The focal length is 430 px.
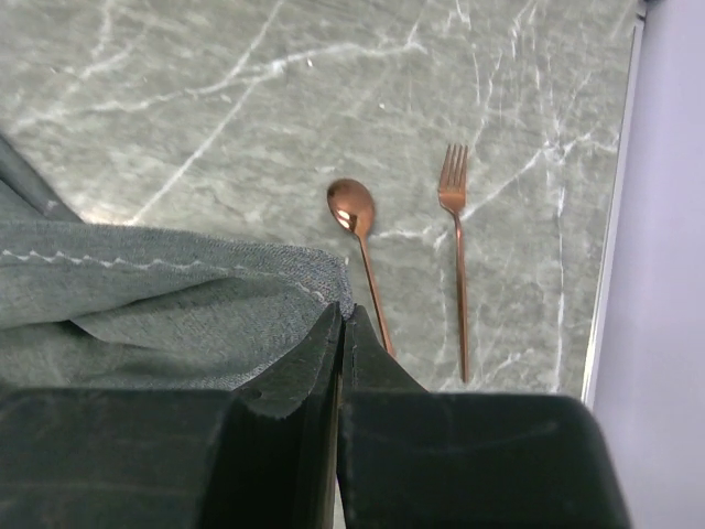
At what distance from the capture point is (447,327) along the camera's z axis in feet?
1.295

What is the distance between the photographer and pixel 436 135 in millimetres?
418

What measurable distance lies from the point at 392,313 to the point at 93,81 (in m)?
0.315

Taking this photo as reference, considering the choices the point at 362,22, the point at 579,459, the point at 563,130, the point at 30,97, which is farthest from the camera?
the point at 563,130

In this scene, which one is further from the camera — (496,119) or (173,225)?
(496,119)

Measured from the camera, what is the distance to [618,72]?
19.13 inches

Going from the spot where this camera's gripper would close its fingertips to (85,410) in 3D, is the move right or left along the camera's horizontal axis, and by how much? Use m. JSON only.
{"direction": "left", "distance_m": 0.016}

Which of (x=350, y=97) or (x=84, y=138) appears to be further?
(x=350, y=97)

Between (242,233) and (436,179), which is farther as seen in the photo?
(436,179)

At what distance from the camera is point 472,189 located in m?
0.420

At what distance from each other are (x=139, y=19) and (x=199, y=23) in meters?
0.049

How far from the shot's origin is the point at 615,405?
1.424ft

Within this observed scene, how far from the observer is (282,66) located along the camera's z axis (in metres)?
0.389

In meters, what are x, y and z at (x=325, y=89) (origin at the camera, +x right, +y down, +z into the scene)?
(-0.033, -0.158, 0.396)

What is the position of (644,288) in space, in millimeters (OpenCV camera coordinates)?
(294, 27, 444)

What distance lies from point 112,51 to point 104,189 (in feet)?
0.388

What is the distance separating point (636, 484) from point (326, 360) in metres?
0.440

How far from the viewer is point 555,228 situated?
17.22 inches

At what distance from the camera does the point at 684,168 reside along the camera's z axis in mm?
437

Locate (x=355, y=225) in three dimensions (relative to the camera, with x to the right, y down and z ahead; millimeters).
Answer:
(-5, -32, 378)

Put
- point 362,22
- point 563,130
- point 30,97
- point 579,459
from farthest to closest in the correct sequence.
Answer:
point 563,130
point 362,22
point 30,97
point 579,459

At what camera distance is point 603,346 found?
45.2 cm

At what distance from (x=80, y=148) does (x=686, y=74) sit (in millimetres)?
602

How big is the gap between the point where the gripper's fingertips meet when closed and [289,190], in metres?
0.247

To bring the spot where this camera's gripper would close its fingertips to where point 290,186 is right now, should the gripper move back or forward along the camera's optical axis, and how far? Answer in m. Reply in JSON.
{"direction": "forward", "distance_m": 0.227}

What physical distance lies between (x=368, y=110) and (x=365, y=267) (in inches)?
5.82

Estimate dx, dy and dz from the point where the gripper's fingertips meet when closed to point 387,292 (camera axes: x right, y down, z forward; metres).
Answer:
(0.029, 0.008, 0.236)
